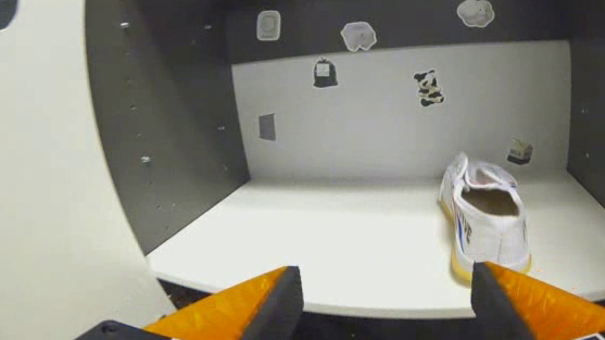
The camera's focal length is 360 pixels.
How far off is pixel 480,47 from whoever took this picture, in cm? Round it. Return JSON.
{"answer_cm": 37}
Please tell me the depth of pixel 449,137 as seen from the camera. Answer in cm. Round it. Return JSON.
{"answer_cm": 44}
Please tell me the depth of pixel 141,190 as seen from the camera. Answer in cm. Round it. Return JSON.
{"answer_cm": 34}
Estimate the distance from the camera to pixel 566,302. Answer in cm. Round it. Return JSON.
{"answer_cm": 8}
Straight-line distance, pixel 558,53 to pixel 564,165, in cm? Round it. Return JSON.
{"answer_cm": 18}
Could you check which is nearer to the camera, pixel 558,53 or pixel 564,165? Return JSON.
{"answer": "pixel 558,53"}
